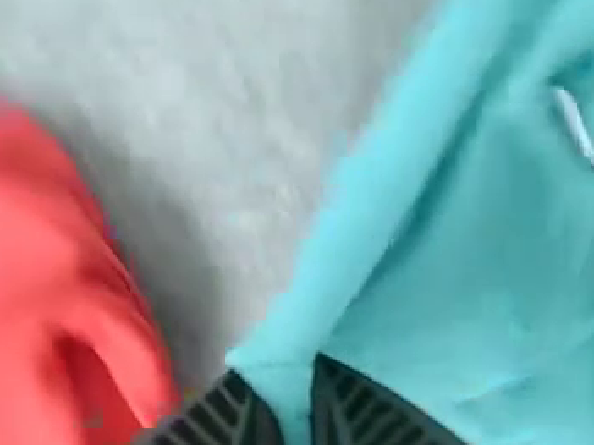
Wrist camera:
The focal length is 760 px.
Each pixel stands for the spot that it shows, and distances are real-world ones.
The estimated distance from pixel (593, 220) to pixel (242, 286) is 106 mm.
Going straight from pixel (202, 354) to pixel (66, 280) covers 49 mm.
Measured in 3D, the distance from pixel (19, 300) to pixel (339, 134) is 102 mm.
